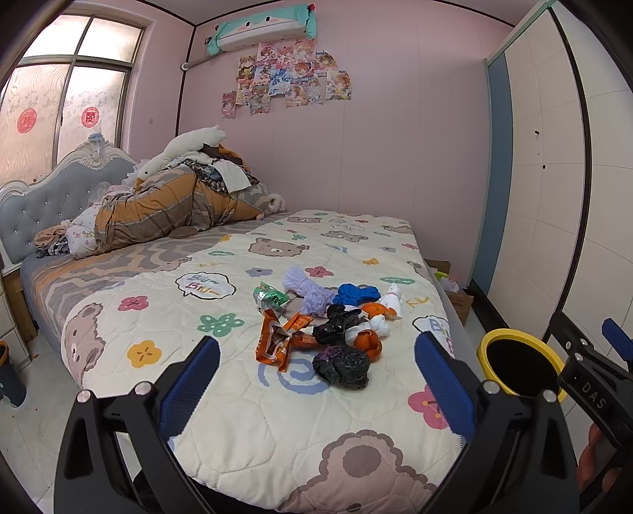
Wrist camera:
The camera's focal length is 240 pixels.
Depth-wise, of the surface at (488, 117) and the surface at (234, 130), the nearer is the surface at (488, 117).
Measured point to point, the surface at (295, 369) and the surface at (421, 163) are 1.82 m apart.
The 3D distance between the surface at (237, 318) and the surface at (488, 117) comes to 2.20 m.
